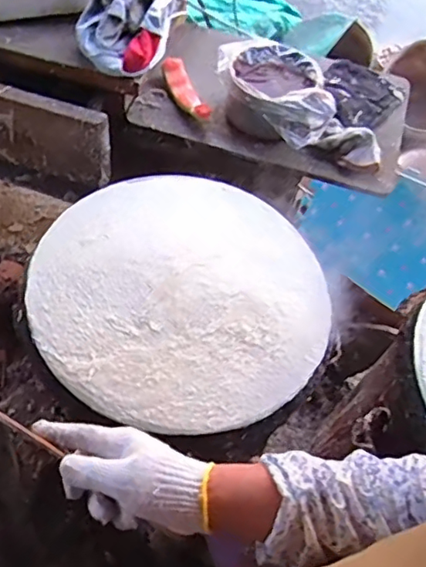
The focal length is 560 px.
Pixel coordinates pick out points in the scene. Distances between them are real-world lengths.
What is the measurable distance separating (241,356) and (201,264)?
136 millimetres

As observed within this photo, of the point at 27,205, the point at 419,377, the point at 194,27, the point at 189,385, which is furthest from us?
the point at 27,205

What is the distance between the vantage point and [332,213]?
1529mm

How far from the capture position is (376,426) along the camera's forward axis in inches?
29.72

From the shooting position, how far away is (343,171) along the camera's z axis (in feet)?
2.822

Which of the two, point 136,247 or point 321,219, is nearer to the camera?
point 136,247

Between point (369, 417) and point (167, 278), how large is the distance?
1.064 feet

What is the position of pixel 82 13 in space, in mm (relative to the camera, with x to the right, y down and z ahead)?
(-197, -408, 809)

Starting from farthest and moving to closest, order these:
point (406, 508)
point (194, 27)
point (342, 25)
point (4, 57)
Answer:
point (342, 25) > point (194, 27) > point (4, 57) > point (406, 508)

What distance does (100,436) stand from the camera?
493 mm

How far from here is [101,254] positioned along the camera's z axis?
2.308 ft

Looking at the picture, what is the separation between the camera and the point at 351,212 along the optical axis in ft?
4.879

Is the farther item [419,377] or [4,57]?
[4,57]

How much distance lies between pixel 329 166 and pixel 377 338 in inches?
23.43

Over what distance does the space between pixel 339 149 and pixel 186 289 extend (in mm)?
364

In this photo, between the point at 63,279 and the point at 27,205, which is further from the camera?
the point at 27,205

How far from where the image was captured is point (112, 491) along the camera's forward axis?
457 millimetres

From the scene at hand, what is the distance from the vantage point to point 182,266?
2.319 feet

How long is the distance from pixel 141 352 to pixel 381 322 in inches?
31.84

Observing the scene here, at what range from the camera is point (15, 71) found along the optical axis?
0.828 meters

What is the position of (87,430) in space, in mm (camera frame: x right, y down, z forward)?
(-112, 131, 498)

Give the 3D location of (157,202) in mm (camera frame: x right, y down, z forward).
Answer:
(-77, -112, 757)

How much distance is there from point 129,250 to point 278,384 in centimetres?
24.9
